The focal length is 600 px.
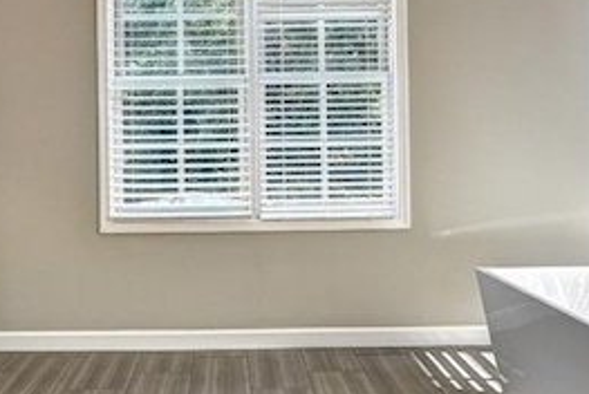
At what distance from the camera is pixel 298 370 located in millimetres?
3353

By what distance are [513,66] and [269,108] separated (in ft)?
4.75

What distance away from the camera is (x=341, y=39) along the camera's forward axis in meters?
3.49

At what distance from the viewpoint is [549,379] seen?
2.55 m

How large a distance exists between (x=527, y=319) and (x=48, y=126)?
263 centimetres

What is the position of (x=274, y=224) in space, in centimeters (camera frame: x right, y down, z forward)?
(-14, 14, 354)

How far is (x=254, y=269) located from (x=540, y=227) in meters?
1.69

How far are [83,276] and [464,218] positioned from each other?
2256 mm

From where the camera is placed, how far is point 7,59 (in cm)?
326

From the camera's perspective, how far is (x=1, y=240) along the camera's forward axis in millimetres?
3382

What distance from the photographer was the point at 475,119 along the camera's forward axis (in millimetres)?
3633

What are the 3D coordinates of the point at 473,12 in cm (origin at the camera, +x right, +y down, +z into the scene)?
(102, -110, 355)

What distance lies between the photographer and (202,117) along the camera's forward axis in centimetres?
344

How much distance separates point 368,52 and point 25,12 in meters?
2.04

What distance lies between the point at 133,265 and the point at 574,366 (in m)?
2.24

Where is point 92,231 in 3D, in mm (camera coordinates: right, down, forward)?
(-1204, 194, 3441)

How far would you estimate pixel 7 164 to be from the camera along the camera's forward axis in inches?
131

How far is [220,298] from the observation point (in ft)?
11.7
